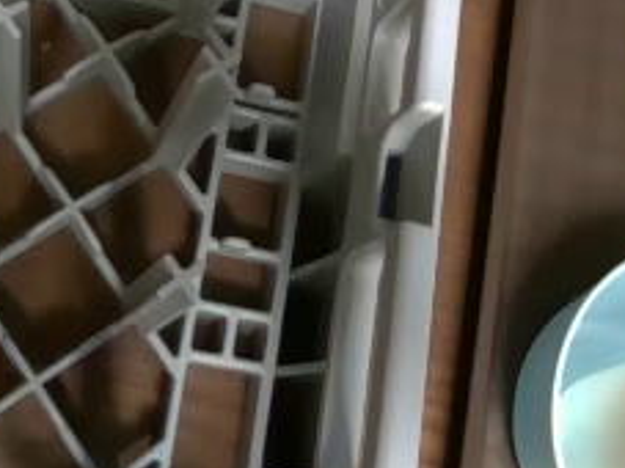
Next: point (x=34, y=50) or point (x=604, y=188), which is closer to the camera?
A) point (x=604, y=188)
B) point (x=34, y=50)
B
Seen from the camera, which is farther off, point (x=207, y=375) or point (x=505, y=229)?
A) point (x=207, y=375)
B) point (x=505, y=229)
B
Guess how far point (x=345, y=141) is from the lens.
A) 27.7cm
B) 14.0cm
A
